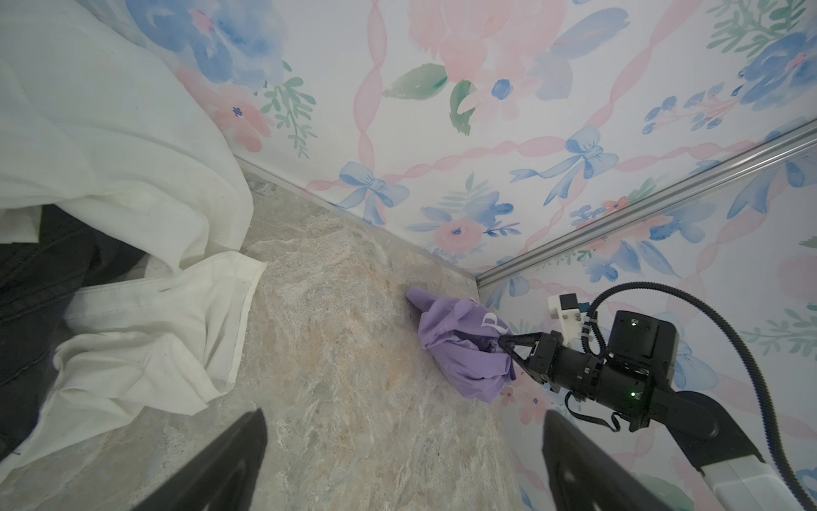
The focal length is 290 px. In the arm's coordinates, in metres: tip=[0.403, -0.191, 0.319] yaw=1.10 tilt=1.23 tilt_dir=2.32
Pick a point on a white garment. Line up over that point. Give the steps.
White garment: pixel (154, 352)
Going straight down, the gripper lands at: (177, 464)
Error right in the picture ≈ -0.057 m
Error up in the picture ≈ 0.070 m
Picture right, in the arm's axes = (cos(yaw), sin(yaw)) = (cos(1.10), sin(1.10)) = (0.454, 0.891)
Picture up, in the arm's axes = (-sin(yaw), cos(yaw)) = (-0.891, 0.454)
Move = error right × picture right + error up × picture up = -0.057 × (0.454, 0.891) + 0.070 × (-0.891, 0.454) = (-0.088, -0.019) m
New position = tip + move = (0.403, -0.191) + (-0.088, -0.019) = (0.315, -0.210) m
Length of the move = √((-0.088)² + (-0.019)²) = 0.090 m
Already lined up (within 0.02 m)? 0.090 ≥ 0.02, so no
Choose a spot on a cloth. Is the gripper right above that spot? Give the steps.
Cloth: pixel (461, 328)
Going straight down, the gripper lands at: (177, 464)
Error right in the picture ≈ 0.349 m
Error up in the picture ≈ 0.197 m
Picture right, in the arm's axes = (cos(yaw), sin(yaw)) = (cos(1.10), sin(1.10)) = (0.454, 0.891)
Picture up, in the arm's axes = (-sin(yaw), cos(yaw)) = (-0.891, 0.454)
Move = error right × picture right + error up × picture up = 0.349 × (0.454, 0.891) + 0.197 × (-0.891, 0.454) = (-0.017, 0.400) m
New position = tip + move = (0.403, -0.191) + (-0.017, 0.400) = (0.386, 0.209) m
Length of the move = √((-0.017)² + 0.400²) = 0.400 m
Lined up (within 0.02 m)? 0.400 ≥ 0.02, so no
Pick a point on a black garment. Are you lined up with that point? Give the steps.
Black garment: pixel (75, 258)
Going straight down, the gripper lands at: (177, 464)
Error right in the picture ≈ -0.130 m
Error up in the picture ≈ 0.119 m
Picture right, in the arm's axes = (cos(yaw), sin(yaw)) = (cos(1.10), sin(1.10)) = (0.454, 0.891)
Picture up, in the arm's axes = (-sin(yaw), cos(yaw)) = (-0.891, 0.454)
Move = error right × picture right + error up × picture up = -0.130 × (0.454, 0.891) + 0.119 × (-0.891, 0.454) = (-0.165, -0.062) m
New position = tip + move = (0.403, -0.191) + (-0.165, -0.062) = (0.238, -0.253) m
Length of the move = √((-0.165)² + (-0.062)²) = 0.176 m
Lined up (within 0.02 m)? 0.176 ≥ 0.02, so no
